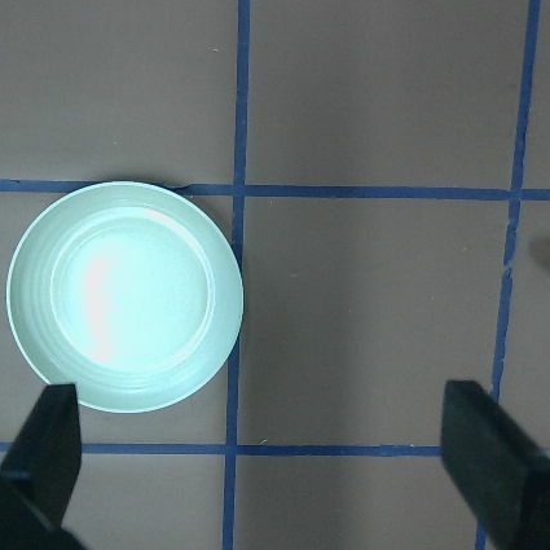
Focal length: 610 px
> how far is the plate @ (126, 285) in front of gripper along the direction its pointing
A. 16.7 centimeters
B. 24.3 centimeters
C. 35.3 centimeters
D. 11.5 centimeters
C. 35.3 centimeters
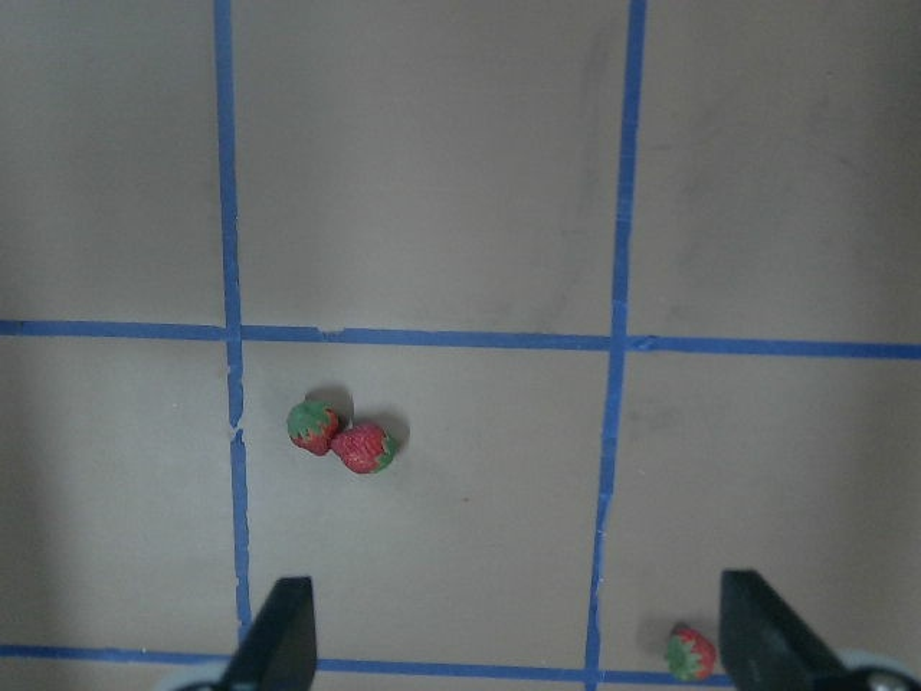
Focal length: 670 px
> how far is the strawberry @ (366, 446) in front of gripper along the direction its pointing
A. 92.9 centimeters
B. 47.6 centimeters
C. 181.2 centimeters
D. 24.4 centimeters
D. 24.4 centimeters
